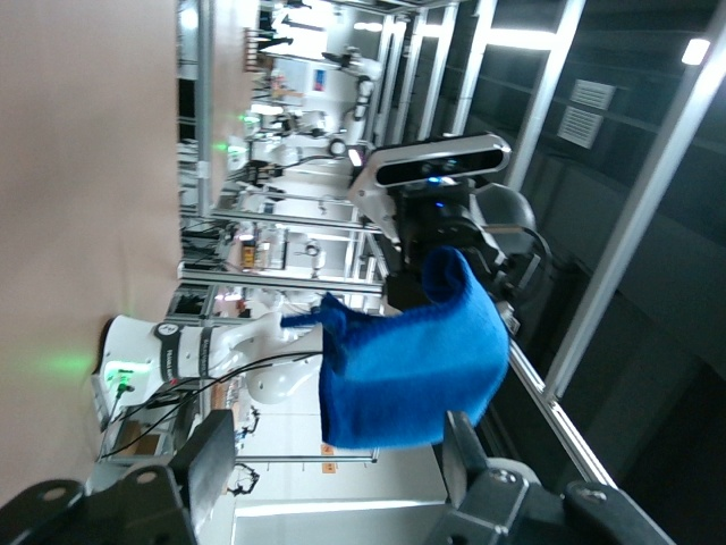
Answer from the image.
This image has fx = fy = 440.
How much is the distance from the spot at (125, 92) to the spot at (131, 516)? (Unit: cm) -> The distance is about 107.0 centimetres.
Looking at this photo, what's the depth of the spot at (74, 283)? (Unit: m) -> About 0.761 metres.
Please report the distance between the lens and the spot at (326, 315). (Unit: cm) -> The depth is 22.7 centimetres.
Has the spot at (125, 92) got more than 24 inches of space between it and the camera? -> yes
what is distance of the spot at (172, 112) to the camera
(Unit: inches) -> Looks like 54.1 inches.
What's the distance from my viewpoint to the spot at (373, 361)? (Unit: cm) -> Close to 22.9 centimetres.
